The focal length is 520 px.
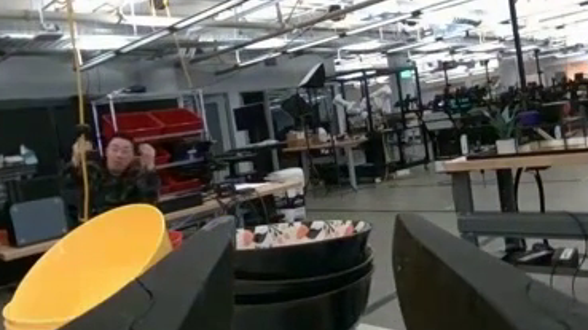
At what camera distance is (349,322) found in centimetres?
32.3

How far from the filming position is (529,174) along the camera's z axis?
326.7cm

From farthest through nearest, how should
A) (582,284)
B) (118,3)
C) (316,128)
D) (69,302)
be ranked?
1. (316,128)
2. (118,3)
3. (582,284)
4. (69,302)

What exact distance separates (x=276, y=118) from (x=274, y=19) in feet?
3.323

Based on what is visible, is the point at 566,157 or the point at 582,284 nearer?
the point at 566,157

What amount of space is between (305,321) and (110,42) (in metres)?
5.012

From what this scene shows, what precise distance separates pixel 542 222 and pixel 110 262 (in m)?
2.464

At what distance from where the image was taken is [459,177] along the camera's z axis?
106.11 inches

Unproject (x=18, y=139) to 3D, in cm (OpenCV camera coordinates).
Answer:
(-250.5, -23.1, 450.9)

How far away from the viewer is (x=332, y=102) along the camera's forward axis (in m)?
5.455

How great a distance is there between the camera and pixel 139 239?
1.225 ft

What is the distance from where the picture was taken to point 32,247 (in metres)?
2.188

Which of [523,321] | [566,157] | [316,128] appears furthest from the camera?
[316,128]

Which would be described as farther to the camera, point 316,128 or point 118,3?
point 316,128

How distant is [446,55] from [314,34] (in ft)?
4.648

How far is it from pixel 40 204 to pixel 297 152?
3371mm

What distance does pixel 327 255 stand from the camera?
0.301m

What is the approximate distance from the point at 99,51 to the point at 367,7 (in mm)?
2684

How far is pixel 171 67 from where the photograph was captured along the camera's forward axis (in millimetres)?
5228

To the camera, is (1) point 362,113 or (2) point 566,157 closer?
(2) point 566,157

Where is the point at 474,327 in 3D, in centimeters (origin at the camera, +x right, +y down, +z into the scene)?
(2.5, 2.3, 7.6)

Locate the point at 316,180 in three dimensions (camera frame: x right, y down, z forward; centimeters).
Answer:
(22.8, 16.7, 560.3)

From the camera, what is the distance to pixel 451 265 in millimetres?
83
